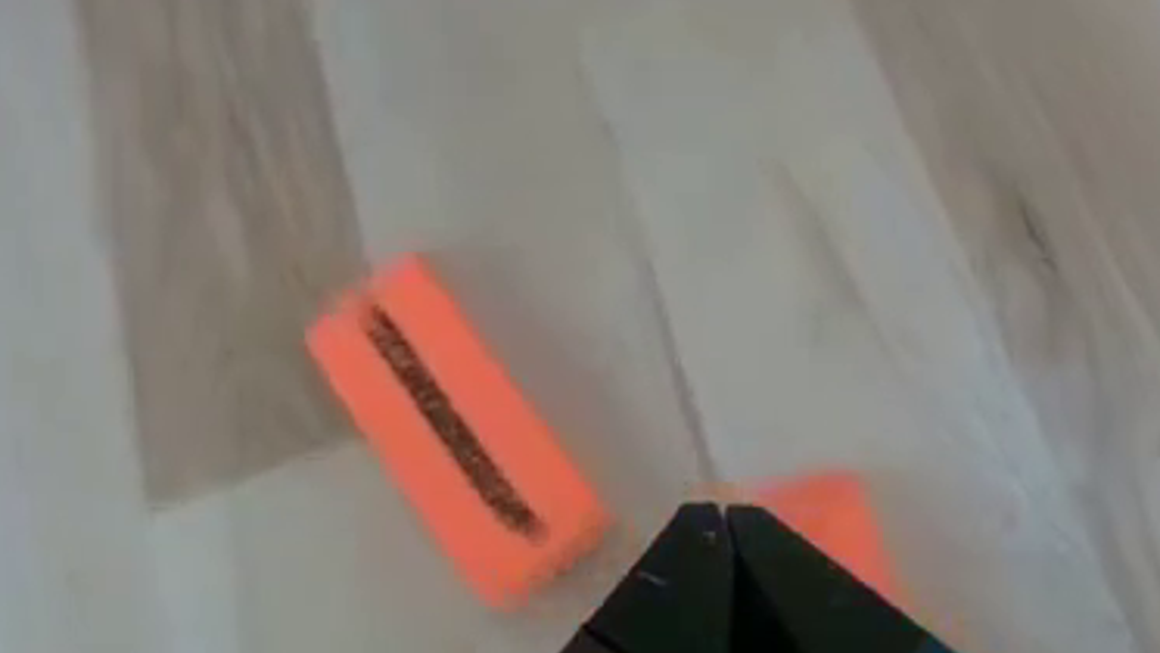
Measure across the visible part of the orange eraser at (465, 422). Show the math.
Real size ~ 2.1 cm
Edges: (393, 475), (514, 388)
Size in the image = sqrt((514 - 393)**2 + (475 - 388)**2) = 149 px
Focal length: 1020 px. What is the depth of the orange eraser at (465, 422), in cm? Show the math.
Distance from the camera = focal length * real size / size in the image = 1020 * 2.1 / 149 = 14.4 cm
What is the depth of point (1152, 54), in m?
0.145
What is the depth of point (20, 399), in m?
0.174
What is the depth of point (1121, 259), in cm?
13.9
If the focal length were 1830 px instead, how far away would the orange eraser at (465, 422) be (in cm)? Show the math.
Distance from the camera = focal length * real size / size in the image = 1830 * 2.1 / 149 = 25.8 cm
